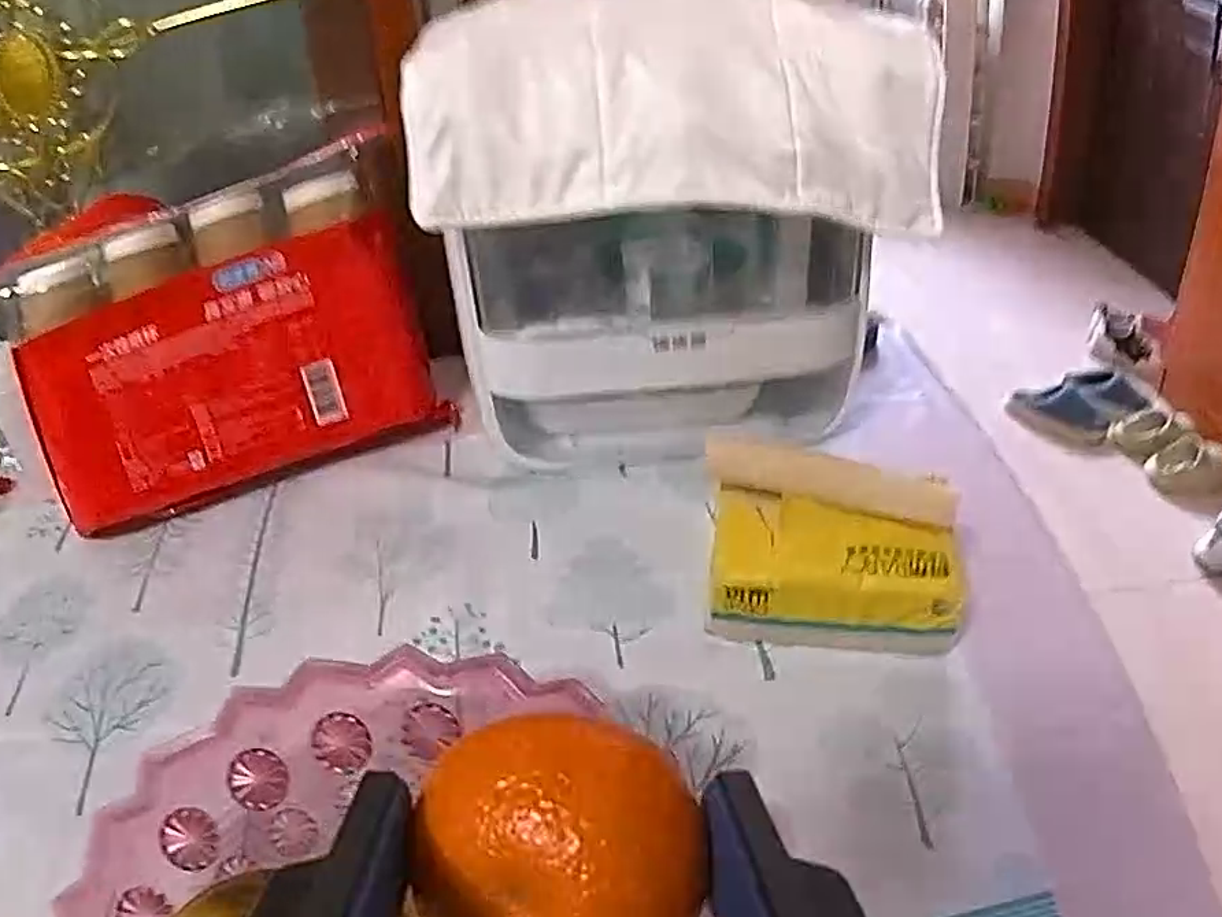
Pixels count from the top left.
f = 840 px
Depth estimate for the yellow tissue pack at (799, 566), please.
40.8 centimeters from the camera.
What's the actual width across the yellow tissue pack at (799, 566)?
It's about 7.2 centimeters across.
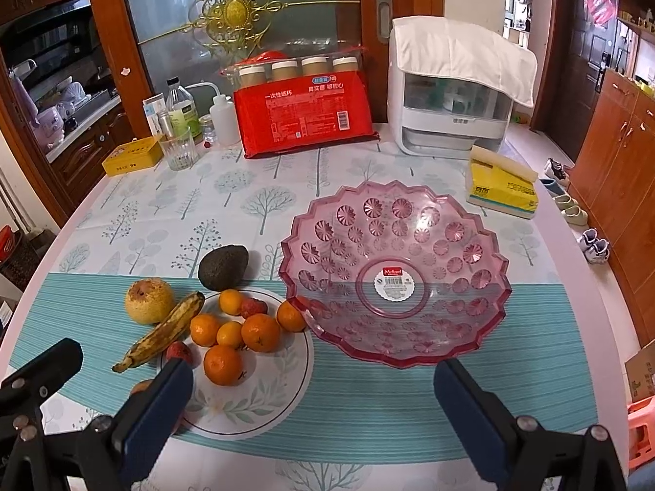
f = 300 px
Depth estimate for the dark avocado, please.
36.9 centimeters from the camera.
What's the actual width across the dark avocado?
It's about 6.3 centimeters across.
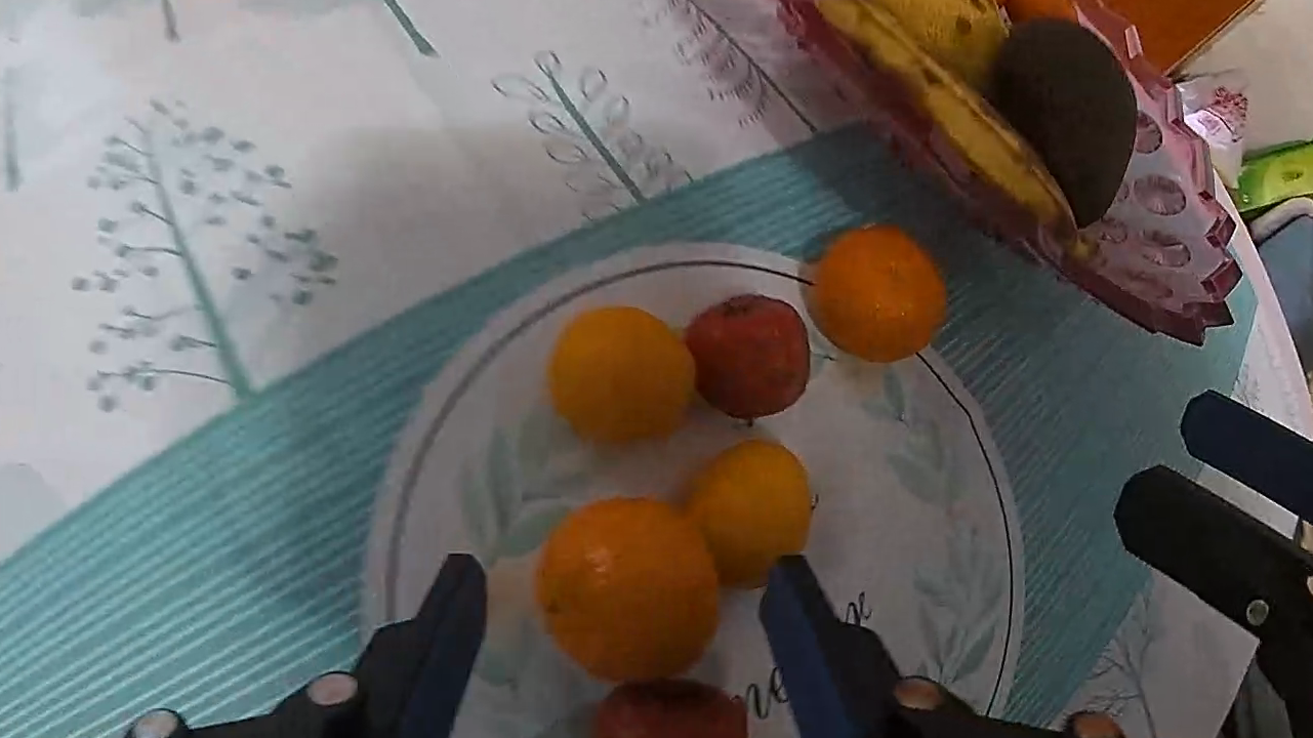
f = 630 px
Depth estimate for the orange at (628, 574), please.
12.1 centimeters from the camera.
What's the actual width across the orange at (628, 574)?
It's about 3.8 centimeters across.
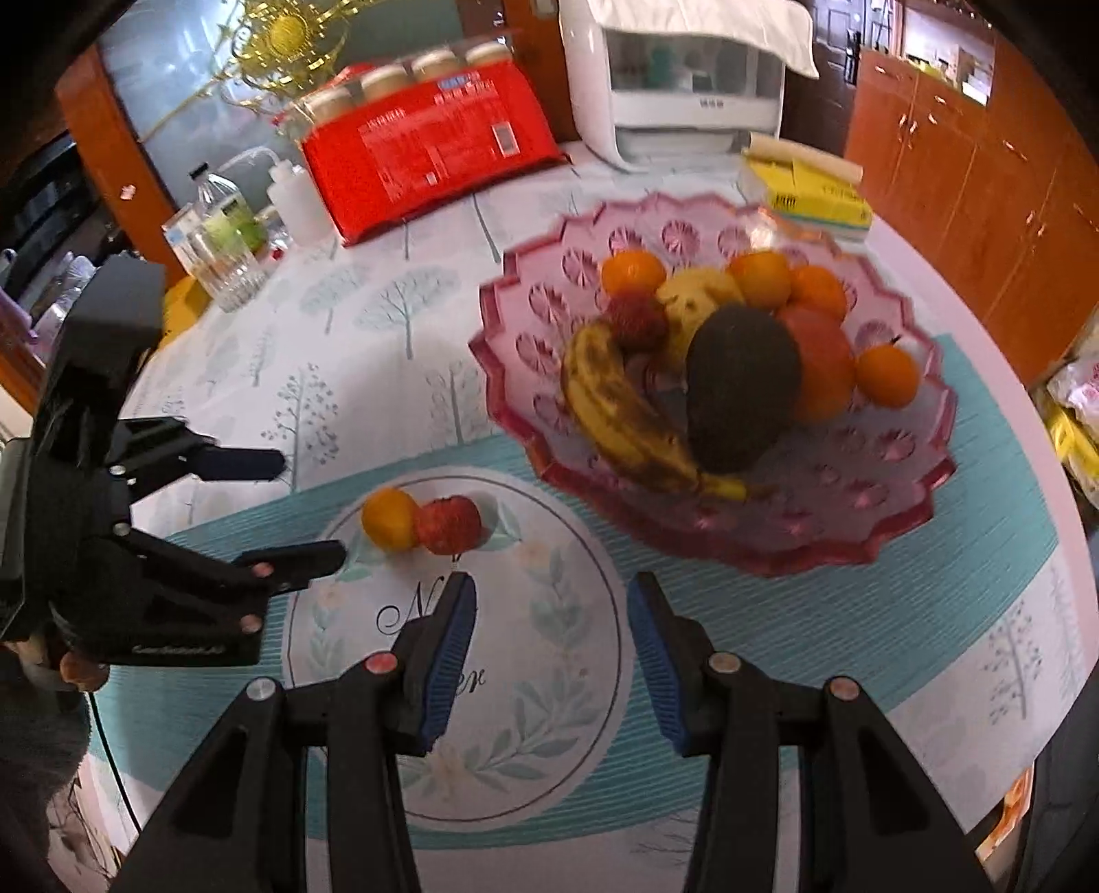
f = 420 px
Depth estimate for the dark avocado, please.
15.8 centimeters from the camera.
What's the actual width across the strawberry at (448, 525)?
It's about 3.3 centimeters across.
